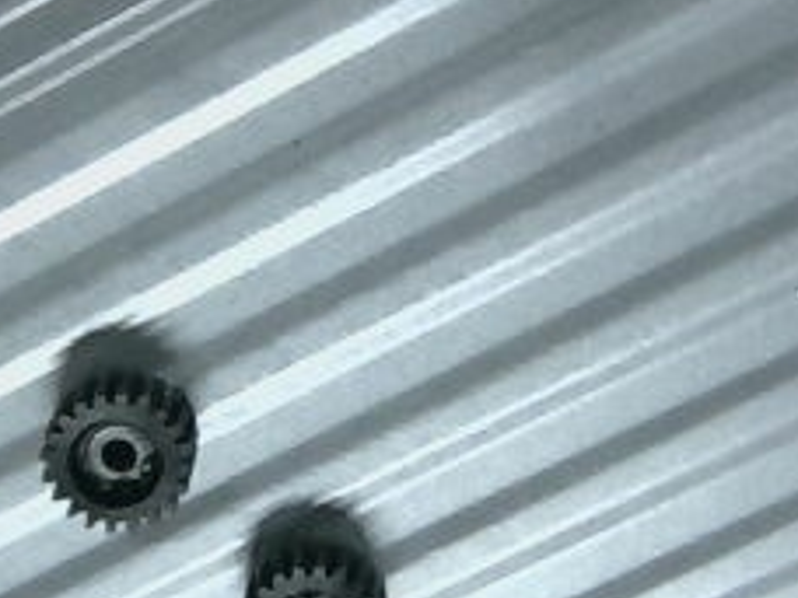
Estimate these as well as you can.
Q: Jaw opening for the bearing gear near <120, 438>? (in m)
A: ~0.021m.
